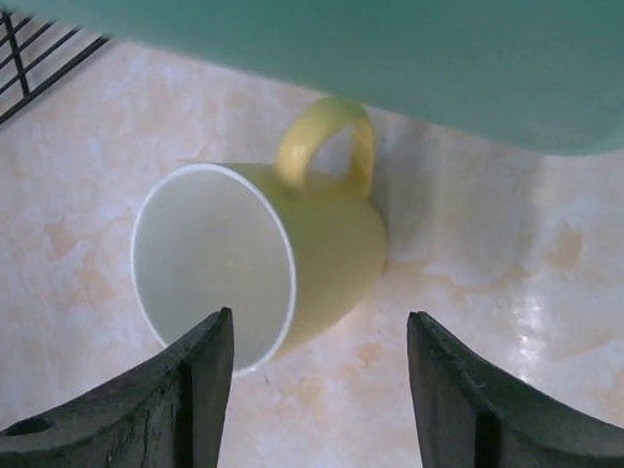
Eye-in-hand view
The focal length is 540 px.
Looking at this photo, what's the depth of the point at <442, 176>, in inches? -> In camera coordinates, the point at <442, 176> has a depth of 10in.
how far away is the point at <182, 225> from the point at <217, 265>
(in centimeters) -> From the point at <217, 265> to the point at <182, 225> it is 3cm.
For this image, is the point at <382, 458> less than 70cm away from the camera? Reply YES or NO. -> YES
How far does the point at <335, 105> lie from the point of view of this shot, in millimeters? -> The z-distance from the camera to the point at <335, 105> is 185mm.
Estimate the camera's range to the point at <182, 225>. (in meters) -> The point at <182, 225> appears at a camera distance of 0.22m.
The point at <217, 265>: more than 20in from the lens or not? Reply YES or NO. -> NO
